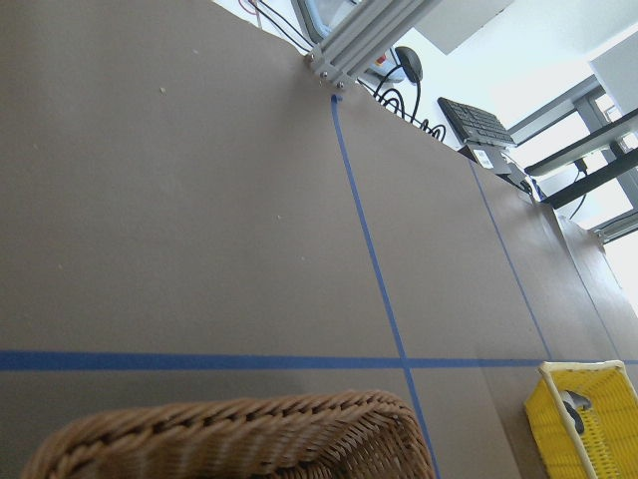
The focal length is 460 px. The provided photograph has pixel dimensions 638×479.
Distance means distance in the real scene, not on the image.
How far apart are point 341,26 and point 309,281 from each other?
1.117 feet

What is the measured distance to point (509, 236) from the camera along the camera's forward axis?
0.843 m

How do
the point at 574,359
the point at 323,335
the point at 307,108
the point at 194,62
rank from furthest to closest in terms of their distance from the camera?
the point at 574,359, the point at 307,108, the point at 194,62, the point at 323,335

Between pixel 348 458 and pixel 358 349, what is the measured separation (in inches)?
4.30

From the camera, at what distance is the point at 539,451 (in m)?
0.558

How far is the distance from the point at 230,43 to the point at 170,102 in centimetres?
14.0

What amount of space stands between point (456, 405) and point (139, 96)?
42.5 centimetres

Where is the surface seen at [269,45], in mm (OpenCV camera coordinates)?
(-58, -232, 547)

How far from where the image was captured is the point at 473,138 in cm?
123.4

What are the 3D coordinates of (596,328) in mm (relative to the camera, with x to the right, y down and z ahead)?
(574, 180, 955)

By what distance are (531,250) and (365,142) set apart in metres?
0.472

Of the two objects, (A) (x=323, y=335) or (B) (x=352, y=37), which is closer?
(A) (x=323, y=335)

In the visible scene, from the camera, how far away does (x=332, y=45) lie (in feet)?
1.897

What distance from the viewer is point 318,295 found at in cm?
41.5

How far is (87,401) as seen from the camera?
0.819 ft

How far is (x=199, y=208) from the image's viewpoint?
365mm

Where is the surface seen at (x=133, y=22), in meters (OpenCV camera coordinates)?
(-0.162, -0.191, 0.403)

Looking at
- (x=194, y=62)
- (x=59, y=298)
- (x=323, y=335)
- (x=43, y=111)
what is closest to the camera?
(x=59, y=298)

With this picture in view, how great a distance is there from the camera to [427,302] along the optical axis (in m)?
0.539

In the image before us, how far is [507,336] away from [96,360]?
553 mm

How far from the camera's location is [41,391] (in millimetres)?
237

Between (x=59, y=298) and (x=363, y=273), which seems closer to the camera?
(x=59, y=298)

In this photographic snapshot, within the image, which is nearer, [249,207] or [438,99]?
[249,207]
